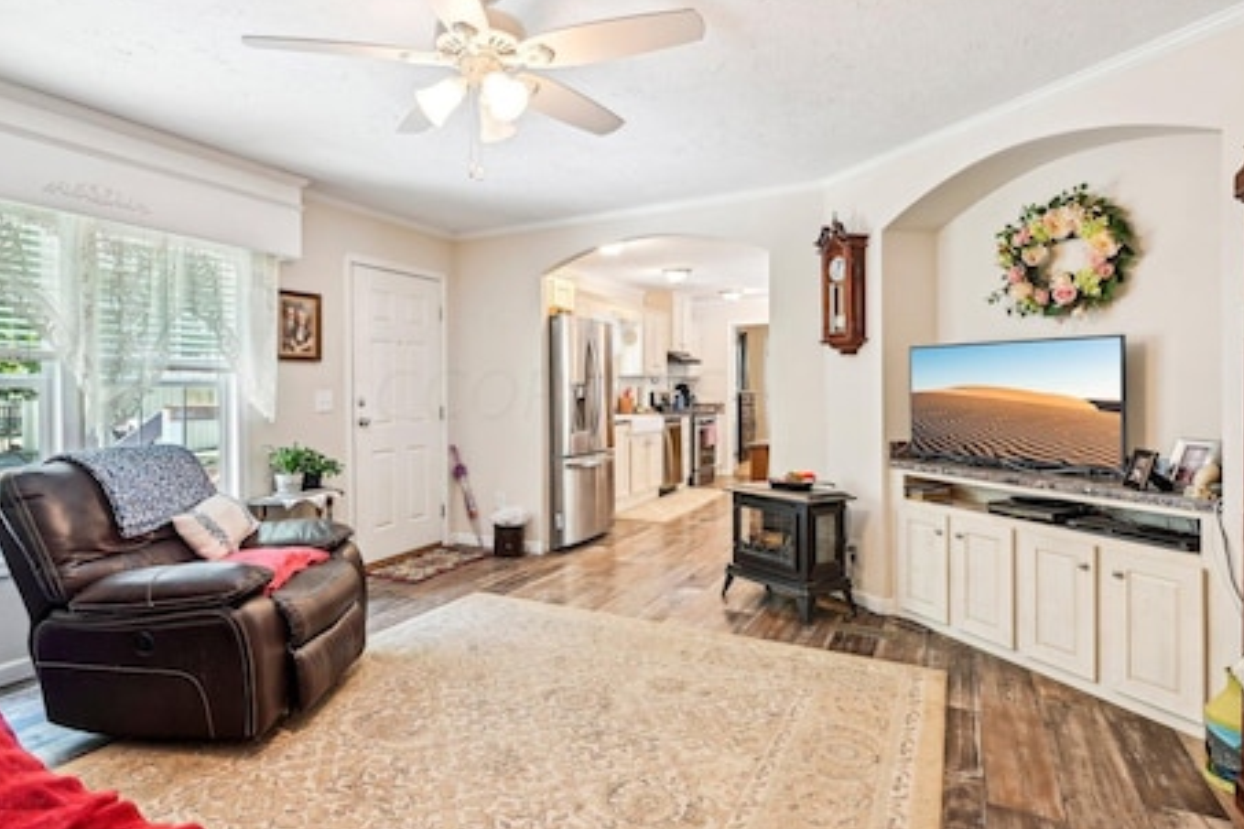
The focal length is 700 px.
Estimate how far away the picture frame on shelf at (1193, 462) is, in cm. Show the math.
Endpoints: (1216, 440), (1175, 490)
Physical size ≈ 24.8 cm
Size in pixels = √((1216 - 1175)² + (490 - 440)²) = 65 px
Depth = focal length × physical size / size in pixels = 700 × 24.8 / 65 = 267.1 cm
